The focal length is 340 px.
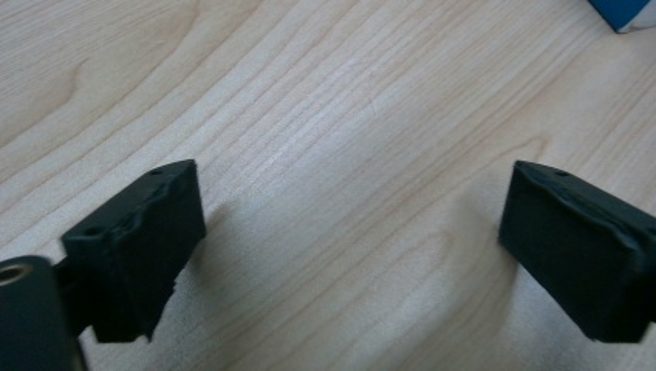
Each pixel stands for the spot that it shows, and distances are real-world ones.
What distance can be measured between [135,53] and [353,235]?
10.5 cm

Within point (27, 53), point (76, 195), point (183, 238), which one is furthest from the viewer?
point (27, 53)

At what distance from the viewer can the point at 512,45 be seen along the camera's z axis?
126mm

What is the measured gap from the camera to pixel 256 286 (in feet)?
0.301

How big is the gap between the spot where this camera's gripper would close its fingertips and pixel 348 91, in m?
0.035

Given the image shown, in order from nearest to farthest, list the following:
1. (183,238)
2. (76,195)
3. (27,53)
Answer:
(183,238), (76,195), (27,53)

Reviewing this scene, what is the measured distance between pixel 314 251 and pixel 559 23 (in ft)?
0.428

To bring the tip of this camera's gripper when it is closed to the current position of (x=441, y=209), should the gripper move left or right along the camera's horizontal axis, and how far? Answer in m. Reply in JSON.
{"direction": "right", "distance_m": 0.024}

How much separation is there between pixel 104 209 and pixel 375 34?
108 mm

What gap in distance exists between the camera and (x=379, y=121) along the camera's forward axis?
113 mm

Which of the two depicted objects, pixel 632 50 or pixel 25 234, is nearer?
pixel 25 234

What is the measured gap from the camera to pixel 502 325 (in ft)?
0.289

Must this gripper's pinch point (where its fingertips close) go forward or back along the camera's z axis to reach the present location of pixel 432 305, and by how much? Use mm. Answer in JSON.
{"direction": "back", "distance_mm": 22}

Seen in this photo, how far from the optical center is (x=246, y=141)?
4.32 inches

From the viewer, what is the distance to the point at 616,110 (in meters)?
0.115

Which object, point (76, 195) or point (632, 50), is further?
point (632, 50)

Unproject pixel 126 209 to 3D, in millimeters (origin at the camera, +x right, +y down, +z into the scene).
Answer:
(-39, 5, 65)

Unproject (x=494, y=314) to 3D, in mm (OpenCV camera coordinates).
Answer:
(44, 34, 89)

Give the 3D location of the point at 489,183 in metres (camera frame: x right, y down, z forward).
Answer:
(0.050, -0.001, 0.104)

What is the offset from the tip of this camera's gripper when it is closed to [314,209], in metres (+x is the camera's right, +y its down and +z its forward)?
(-0.014, 0.005, -0.011)

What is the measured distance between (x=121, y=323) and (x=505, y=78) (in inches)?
5.28

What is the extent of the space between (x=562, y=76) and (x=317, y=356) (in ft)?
0.412

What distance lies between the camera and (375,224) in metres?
0.099

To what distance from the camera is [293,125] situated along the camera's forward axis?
0.112m

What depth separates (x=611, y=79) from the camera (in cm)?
12.0

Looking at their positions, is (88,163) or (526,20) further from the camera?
(526,20)

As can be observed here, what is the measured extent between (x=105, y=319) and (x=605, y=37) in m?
0.181
